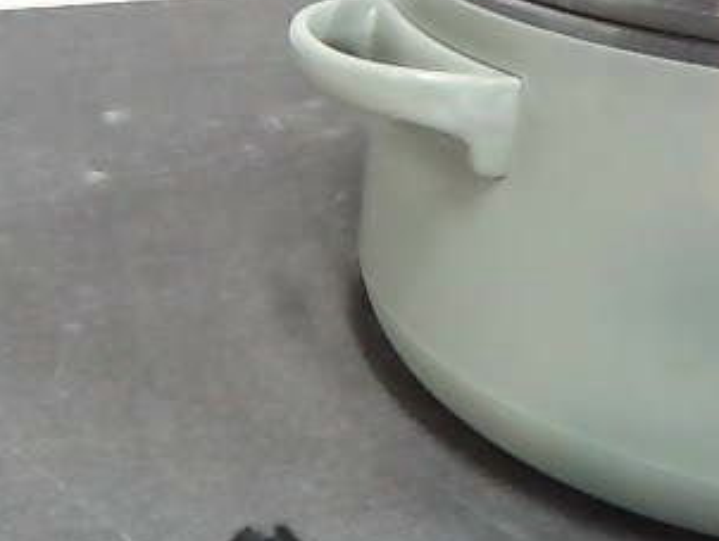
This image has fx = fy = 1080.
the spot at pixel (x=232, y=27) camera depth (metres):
0.677
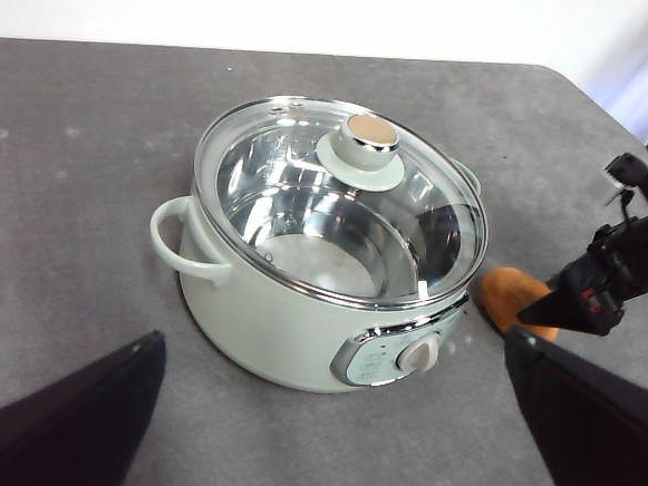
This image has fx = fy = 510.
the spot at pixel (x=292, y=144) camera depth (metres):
0.465
